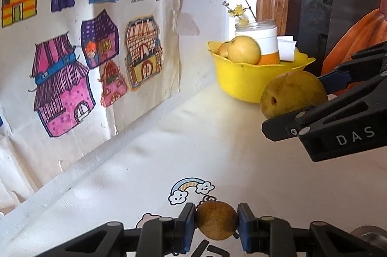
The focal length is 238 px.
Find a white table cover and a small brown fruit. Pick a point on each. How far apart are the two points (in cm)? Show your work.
White table cover: pixel (277, 160), depth ≈ 33.5 cm
Small brown fruit: pixel (216, 223), depth ≈ 14.2 cm
Offset across the image ≈ 9.4 cm
Depth offset = 33.5 - 14.2 = 19.3 cm
Distance = sqrt(offset across the image^2 + depth offset^2) = sqrt(9.4^2 + 19.3^2) = 21.5 cm
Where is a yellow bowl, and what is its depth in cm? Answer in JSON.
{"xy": [245, 77], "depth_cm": 40.9}
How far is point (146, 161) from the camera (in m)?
0.325
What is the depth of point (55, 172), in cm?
23.1
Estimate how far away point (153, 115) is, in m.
0.398
